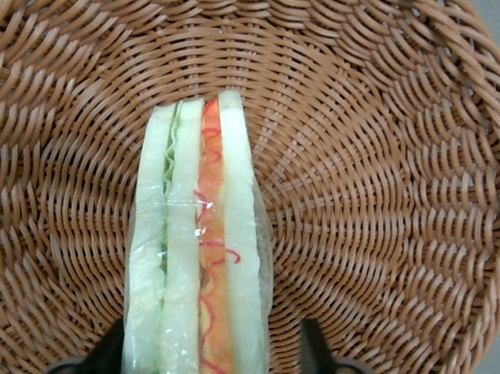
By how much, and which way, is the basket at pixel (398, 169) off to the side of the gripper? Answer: 100 mm right
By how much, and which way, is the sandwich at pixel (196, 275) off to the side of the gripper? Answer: 6 mm left
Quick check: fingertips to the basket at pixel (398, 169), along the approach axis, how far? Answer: Roughly 63 mm
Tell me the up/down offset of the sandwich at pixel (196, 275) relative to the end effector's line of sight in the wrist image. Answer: 34 mm up
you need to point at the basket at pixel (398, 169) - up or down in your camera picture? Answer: Up
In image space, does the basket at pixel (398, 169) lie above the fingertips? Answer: Yes
